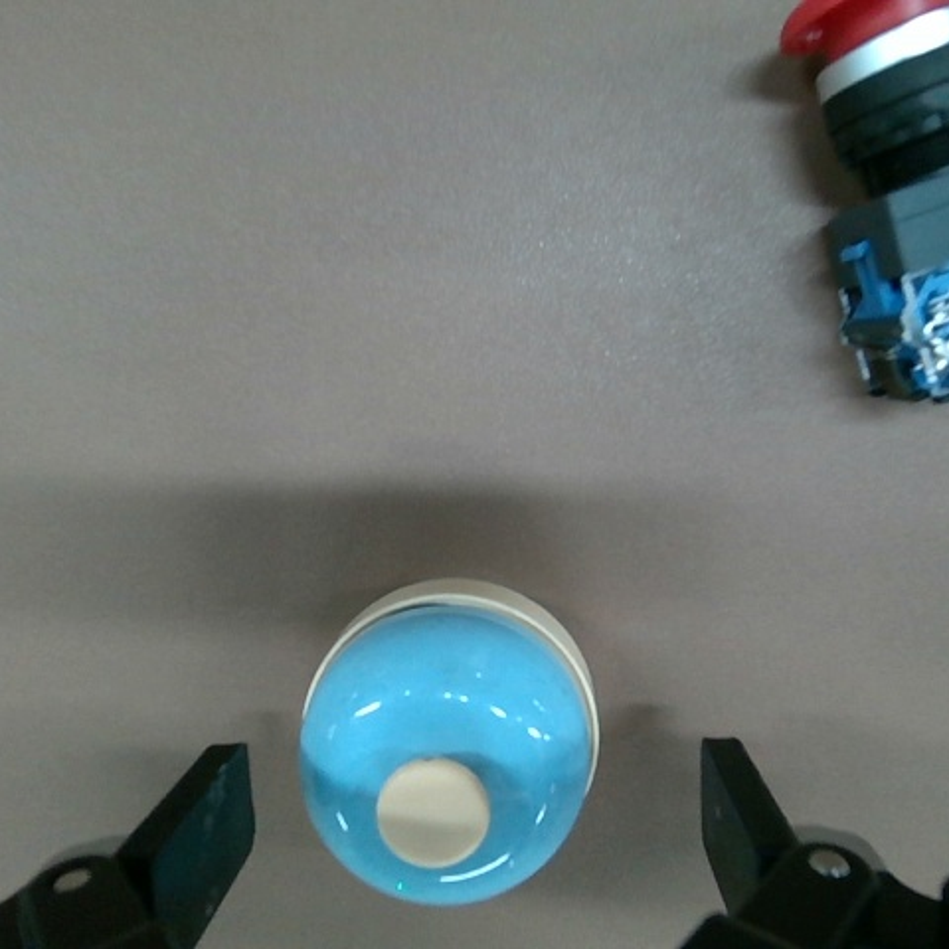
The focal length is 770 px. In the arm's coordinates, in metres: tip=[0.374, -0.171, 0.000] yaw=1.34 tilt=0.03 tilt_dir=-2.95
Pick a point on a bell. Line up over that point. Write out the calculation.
Bell: at (447, 762)
Going straight down, the gripper lands at: (475, 756)
Offset right in the image ~ -0.002 m
Offset up in the image ~ 0.013 m
Image right, in the arm's axes = (cos(yaw), sin(yaw)) = (cos(1.34), sin(1.34)) = (0.229, 0.973)
Image up, in the arm's axes = (-sin(yaw), cos(yaw)) = (-0.973, 0.229)
Move = offset right * image right + offset up * image up = -0.002 * (0.229, 0.973) + 0.013 * (-0.973, 0.229) = (-0.013, 0.001) m
New position = tip + move = (0.374, -0.171) + (-0.013, 0.001) = (0.361, -0.170) m
Length of the move = sqrt((-0.013)**2 + 0.001**2) = 0.013 m
Lined up to begin with (within 0.02 m)? 0.013 < 0.02, so yes
